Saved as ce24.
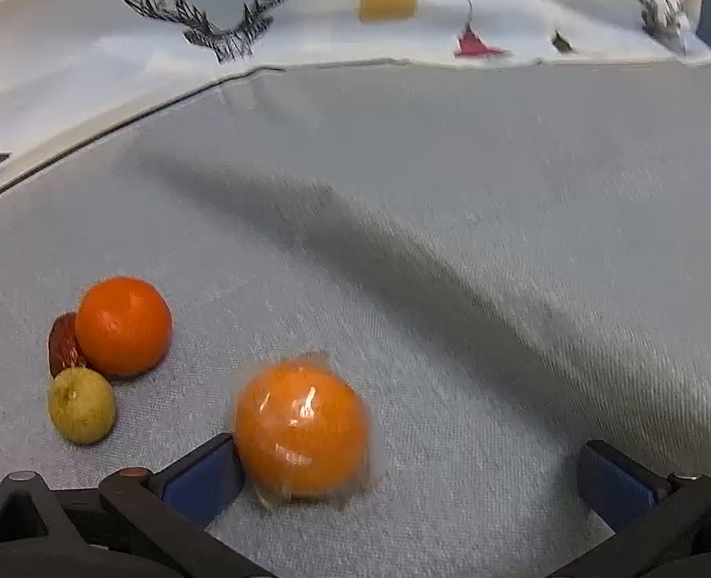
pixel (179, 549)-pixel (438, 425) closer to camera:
pixel (179, 549)
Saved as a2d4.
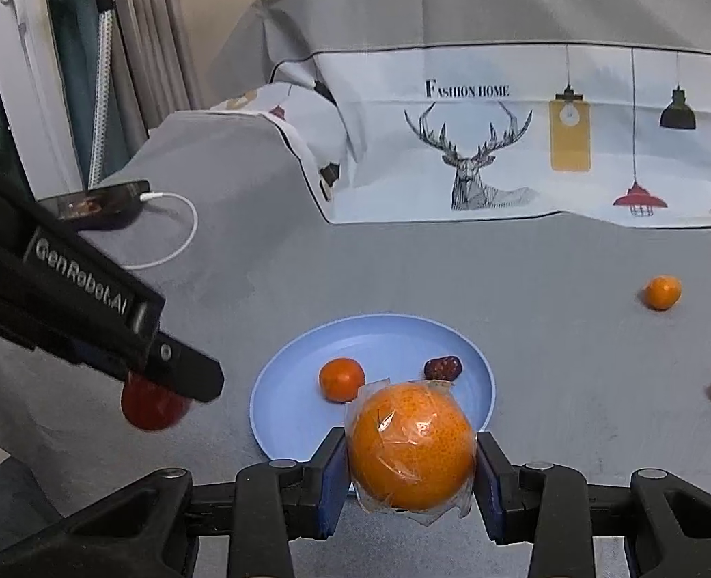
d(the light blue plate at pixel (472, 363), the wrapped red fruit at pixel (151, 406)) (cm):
29.2
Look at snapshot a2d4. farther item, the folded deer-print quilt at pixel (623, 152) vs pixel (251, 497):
folded deer-print quilt at pixel (623, 152)
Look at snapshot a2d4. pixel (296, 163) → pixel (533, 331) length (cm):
38.0
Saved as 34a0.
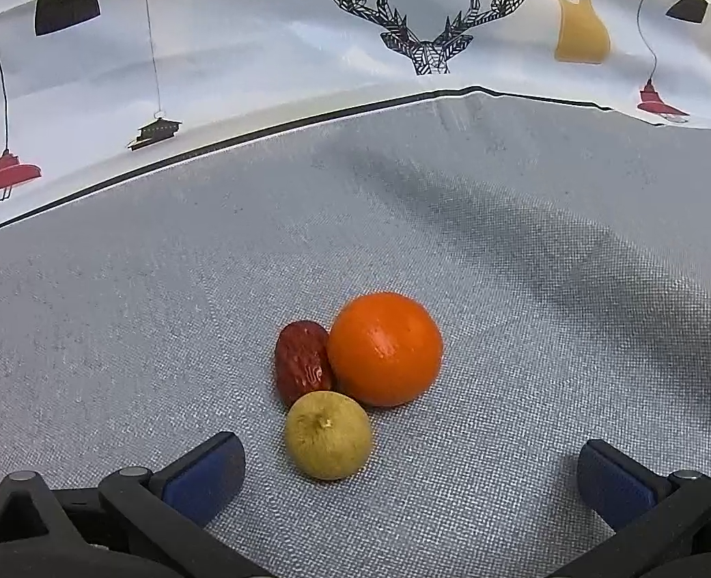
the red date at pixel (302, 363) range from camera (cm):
15.9
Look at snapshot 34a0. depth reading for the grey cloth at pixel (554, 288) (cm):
18.9
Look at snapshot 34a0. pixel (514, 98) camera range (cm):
34.2
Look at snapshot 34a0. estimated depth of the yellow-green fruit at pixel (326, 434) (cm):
13.2
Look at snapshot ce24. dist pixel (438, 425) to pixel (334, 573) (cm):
5.2
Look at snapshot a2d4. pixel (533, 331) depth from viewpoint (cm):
47.0
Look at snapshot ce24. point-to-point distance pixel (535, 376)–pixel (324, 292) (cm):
8.3
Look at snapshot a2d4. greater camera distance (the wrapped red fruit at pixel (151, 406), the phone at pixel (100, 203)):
phone
